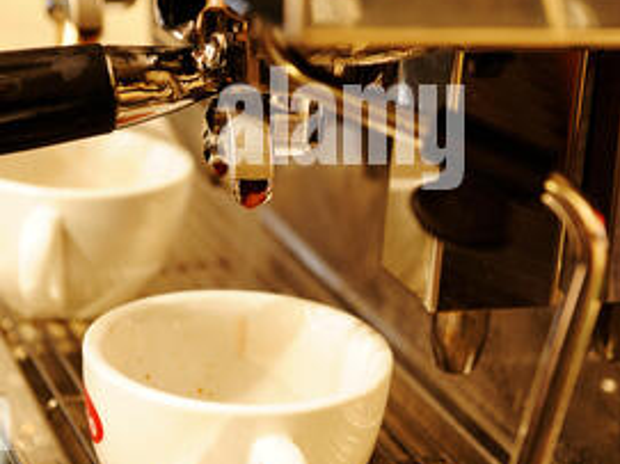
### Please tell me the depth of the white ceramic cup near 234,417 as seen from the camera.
60.7 cm.

